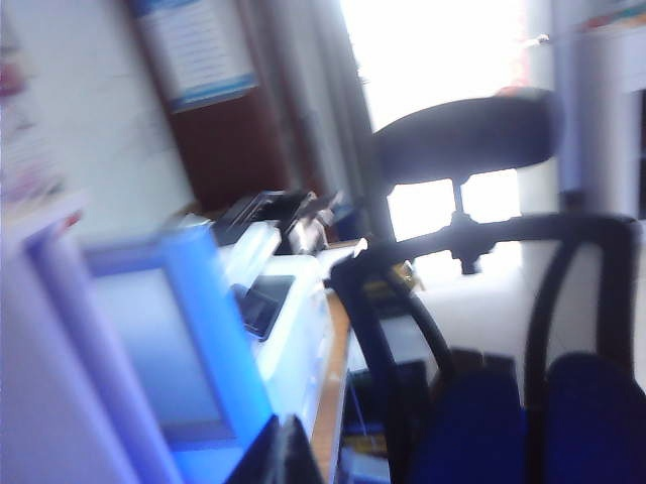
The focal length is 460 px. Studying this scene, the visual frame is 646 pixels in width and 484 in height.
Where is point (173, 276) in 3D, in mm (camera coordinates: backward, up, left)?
(-539, -39, 186)

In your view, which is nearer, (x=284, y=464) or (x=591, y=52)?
(x=284, y=464)

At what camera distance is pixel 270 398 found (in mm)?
697

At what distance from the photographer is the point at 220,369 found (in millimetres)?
571

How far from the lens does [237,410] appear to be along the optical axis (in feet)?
1.923

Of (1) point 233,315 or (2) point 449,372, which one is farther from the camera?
(2) point 449,372

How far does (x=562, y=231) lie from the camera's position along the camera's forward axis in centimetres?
78.7

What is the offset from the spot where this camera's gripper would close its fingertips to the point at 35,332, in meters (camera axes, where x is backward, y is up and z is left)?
(-0.345, -0.047, 0.273)

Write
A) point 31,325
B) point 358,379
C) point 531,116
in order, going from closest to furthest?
1. point 31,325
2. point 531,116
3. point 358,379

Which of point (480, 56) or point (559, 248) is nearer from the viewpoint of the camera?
point (559, 248)

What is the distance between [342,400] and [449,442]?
0.278 metres

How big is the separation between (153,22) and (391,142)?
194.6 cm

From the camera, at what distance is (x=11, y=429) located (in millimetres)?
455

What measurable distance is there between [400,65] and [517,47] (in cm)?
68.3

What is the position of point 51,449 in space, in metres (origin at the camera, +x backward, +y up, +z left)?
(-0.459, -0.207, 0.280)

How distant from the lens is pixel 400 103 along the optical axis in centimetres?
285.0

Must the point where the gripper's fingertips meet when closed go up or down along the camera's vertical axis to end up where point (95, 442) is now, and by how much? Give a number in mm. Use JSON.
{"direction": "down", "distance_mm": 162}

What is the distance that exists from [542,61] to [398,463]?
8.790 feet

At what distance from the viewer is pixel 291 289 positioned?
0.933 meters

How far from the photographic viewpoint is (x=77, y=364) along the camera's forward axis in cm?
48.3

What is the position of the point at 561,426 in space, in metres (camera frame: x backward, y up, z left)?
(-0.689, -0.274, -0.344)

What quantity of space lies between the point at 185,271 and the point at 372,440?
3.437 feet

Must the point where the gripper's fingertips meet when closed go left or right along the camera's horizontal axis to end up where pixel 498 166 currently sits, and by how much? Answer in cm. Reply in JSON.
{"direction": "right", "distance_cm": 26.7}

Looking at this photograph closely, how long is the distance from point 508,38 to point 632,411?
2547 millimetres

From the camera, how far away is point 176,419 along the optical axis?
603mm

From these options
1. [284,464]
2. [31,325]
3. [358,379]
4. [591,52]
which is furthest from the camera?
[591,52]

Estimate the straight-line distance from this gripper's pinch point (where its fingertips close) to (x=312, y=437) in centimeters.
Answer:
82.6
